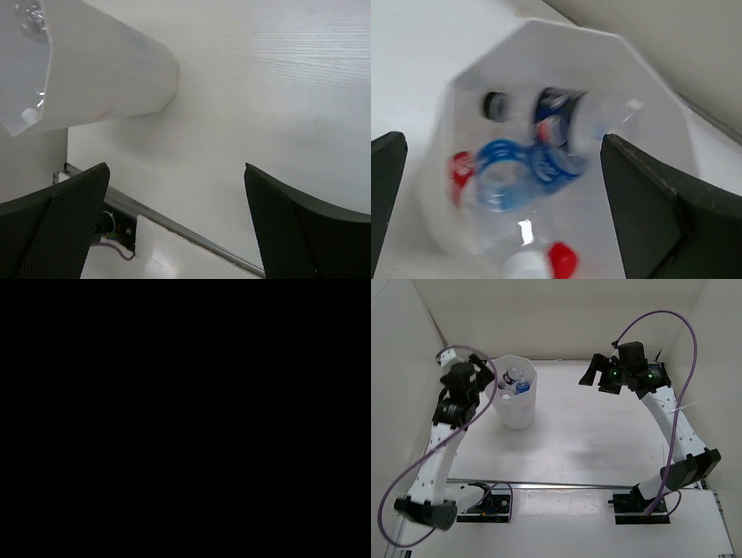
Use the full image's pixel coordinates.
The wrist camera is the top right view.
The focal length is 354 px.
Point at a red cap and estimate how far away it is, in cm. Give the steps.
Location: (564, 261)
Edge pixels: (560, 242), (568, 278)
Size in the image = √((568 - 560)² + (278 - 242)²) = 37 px
True size ≈ 3.1 cm
Distance = focal length × true size / size in the image = 354 × 3.1 / 37 = 29.7 cm
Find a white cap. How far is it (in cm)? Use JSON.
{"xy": [523, 278], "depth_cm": 22.5}
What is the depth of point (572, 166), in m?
0.361
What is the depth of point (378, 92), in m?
0.487
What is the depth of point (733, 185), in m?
0.704
